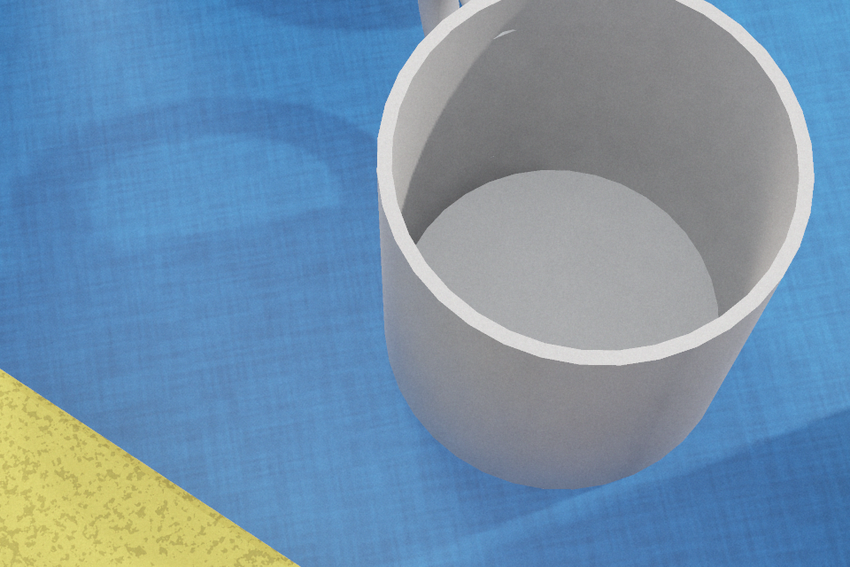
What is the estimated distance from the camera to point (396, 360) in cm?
39.3

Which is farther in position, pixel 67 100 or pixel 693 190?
pixel 67 100

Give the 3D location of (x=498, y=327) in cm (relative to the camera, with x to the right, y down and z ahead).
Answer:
(1.4, 0.8, 31.3)

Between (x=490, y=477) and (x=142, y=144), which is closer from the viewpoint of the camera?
(x=490, y=477)

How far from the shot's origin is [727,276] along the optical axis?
0.399 metres

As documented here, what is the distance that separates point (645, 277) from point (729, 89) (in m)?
0.076

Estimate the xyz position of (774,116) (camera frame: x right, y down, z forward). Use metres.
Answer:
(0.072, -0.035, 0.339)

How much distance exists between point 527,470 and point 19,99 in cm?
17.0

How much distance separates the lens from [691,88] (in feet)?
1.198

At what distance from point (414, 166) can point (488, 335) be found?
7.3cm

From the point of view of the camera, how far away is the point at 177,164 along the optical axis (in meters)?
0.431

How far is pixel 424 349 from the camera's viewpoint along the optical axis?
1.154 feet

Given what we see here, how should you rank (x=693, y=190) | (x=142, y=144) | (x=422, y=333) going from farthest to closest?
(x=142, y=144)
(x=693, y=190)
(x=422, y=333)

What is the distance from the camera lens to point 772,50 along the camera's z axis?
0.445 meters

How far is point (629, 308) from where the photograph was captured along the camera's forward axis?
0.413 m

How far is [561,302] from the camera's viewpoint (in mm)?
413

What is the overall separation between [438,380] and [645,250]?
85mm

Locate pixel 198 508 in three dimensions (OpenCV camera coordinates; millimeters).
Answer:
(-50, 49, 358)

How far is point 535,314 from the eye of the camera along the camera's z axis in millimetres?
412

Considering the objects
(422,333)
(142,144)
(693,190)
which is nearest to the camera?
(422,333)

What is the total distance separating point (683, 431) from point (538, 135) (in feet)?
0.267

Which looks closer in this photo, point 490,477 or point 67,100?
point 490,477

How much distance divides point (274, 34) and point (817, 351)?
6.59 inches
